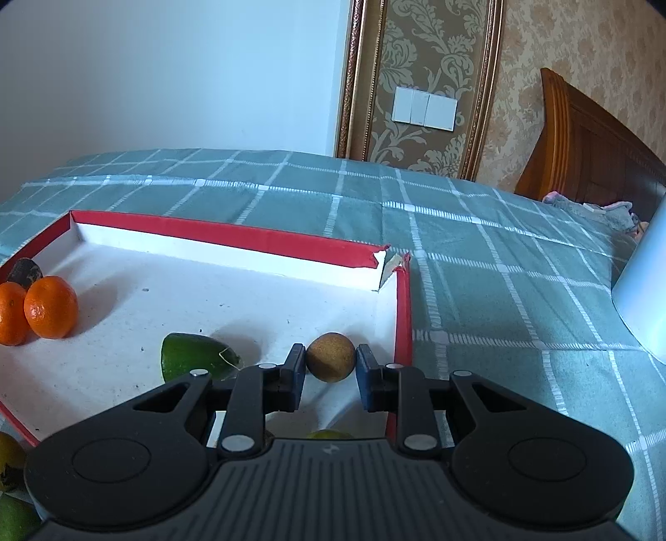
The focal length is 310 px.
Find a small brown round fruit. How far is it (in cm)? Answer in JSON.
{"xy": [331, 357], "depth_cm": 13.3}
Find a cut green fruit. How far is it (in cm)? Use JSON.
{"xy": [196, 359], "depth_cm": 13.5}
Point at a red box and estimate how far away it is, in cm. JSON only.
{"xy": [233, 235], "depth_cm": 21.6}
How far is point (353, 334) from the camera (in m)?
0.188
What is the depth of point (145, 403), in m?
0.067
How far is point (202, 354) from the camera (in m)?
0.137
